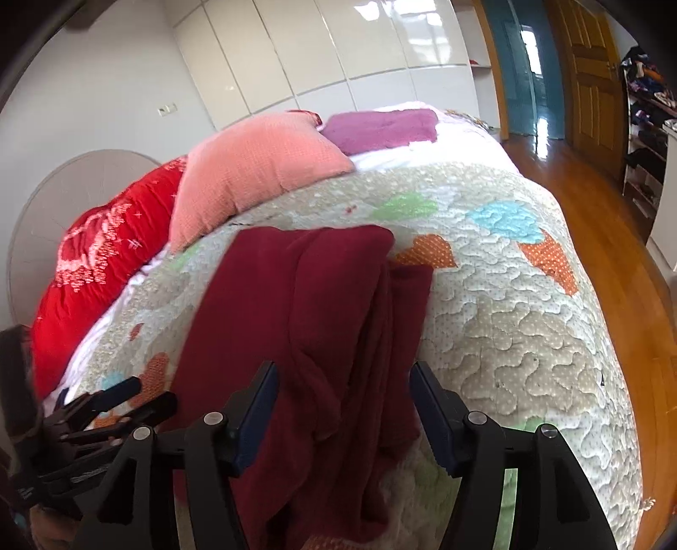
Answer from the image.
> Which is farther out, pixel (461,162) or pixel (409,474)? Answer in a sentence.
Pixel (461,162) sits farther back.
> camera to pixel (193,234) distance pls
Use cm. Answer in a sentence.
The depth is 46.9 cm.
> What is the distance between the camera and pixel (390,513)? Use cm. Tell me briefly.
Looks like 11.5 cm.
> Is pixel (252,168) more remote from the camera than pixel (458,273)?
yes
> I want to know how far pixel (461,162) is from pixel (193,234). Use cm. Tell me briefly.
Straight line: 54.2 cm.
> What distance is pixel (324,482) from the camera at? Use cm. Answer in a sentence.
It's about 11.6 cm away.
